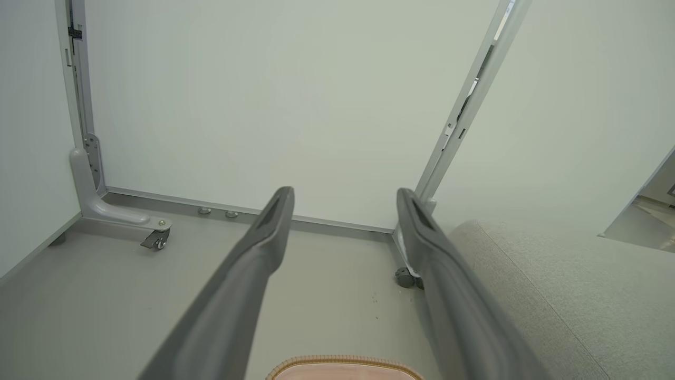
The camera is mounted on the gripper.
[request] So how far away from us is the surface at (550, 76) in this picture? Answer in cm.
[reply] The depth is 74.4 cm.
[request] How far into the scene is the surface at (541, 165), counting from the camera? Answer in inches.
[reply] It's roughly 35.2 in from the lens.
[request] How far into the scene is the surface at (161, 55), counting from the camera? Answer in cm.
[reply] The camera is 59.7 cm from the surface at (161, 55).
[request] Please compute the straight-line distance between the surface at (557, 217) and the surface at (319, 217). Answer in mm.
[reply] The distance is about 963 mm.
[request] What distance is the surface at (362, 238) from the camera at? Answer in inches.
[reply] 38.4 in or so.
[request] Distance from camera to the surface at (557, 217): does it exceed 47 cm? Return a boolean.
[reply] true
